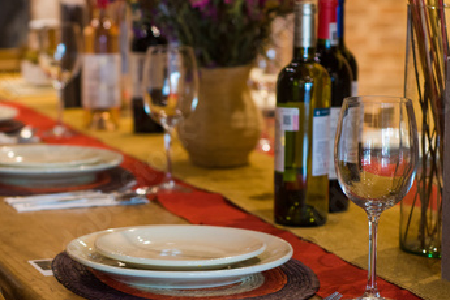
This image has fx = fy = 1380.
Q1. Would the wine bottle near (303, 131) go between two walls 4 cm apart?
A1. No

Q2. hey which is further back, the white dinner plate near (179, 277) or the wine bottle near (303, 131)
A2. The wine bottle

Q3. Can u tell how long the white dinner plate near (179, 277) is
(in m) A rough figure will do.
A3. 0.28 m

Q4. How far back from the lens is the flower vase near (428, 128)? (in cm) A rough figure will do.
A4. 187 cm

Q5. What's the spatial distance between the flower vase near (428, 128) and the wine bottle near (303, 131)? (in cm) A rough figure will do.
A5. 22 cm

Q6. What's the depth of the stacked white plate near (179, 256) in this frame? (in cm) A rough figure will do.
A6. 182 cm

